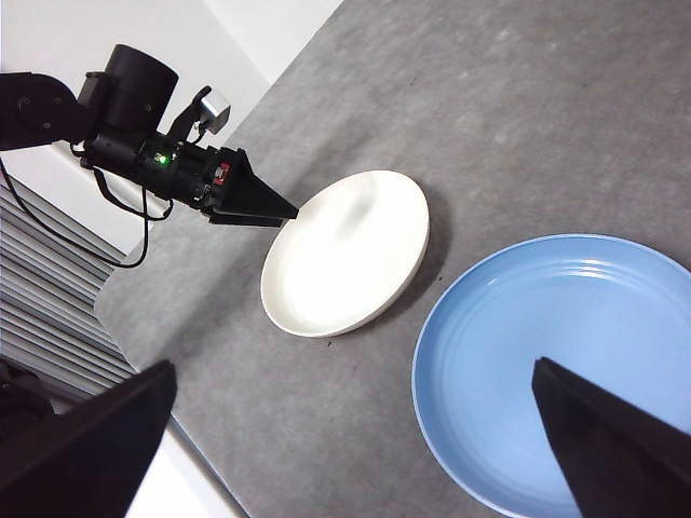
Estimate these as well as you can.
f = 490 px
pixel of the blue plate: (518, 324)
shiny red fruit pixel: not visible
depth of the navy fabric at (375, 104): not visible
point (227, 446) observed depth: 457 millimetres
